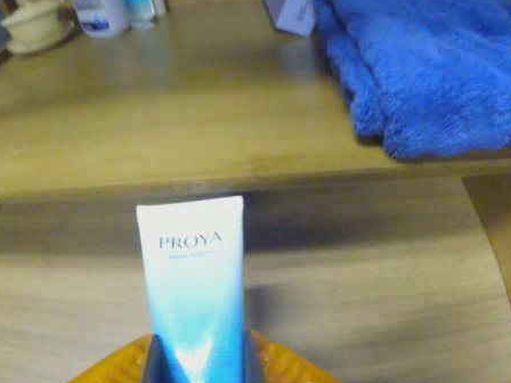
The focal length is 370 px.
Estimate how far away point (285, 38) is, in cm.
30.7
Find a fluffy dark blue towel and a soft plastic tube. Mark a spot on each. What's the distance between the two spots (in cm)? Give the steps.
Fluffy dark blue towel: pixel (462, 84), depth ≈ 14.1 cm
Soft plastic tube: pixel (188, 229), depth ≈ 14.0 cm
Difference across the image ≈ 15.1 cm
Depth difference = 14.1 - 14.0 = 0.1 cm
Distance = √(difference across the image² + depth difference²) = √(15.1² + 0.1²) = 15.1 cm
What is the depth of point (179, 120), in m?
0.234
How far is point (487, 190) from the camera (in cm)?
25.0
